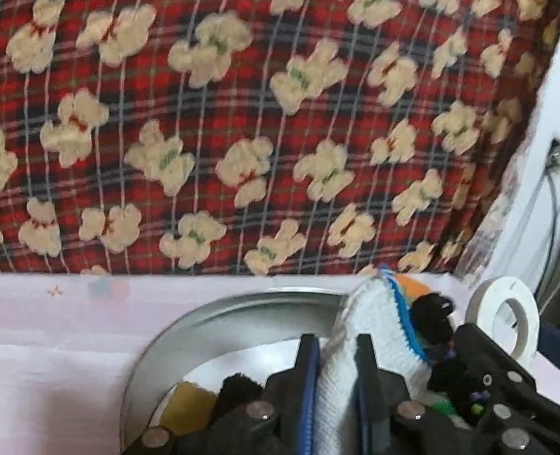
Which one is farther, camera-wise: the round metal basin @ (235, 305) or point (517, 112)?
The more distant is point (517, 112).
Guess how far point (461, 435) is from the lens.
Point (461, 435) sits about 2.4 inches away.
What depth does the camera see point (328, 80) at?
13.0 inches or so.
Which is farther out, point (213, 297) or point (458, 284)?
That would be point (458, 284).
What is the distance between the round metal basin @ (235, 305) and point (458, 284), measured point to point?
~15.5 inches
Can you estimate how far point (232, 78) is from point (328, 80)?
Looks like 3.9 inches.
